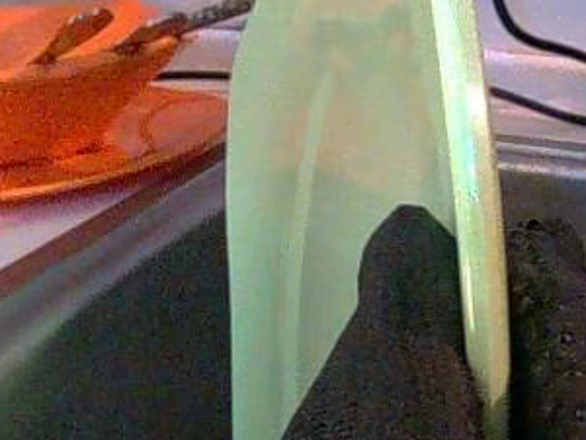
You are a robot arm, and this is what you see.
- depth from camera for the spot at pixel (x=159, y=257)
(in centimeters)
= 31.9
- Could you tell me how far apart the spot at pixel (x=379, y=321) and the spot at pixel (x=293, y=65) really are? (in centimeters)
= 12.8
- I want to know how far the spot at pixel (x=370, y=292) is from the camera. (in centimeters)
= 7.7
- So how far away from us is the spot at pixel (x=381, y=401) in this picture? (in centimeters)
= 6.4
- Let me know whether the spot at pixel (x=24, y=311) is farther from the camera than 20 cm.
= Yes.
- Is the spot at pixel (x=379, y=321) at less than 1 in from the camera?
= No.
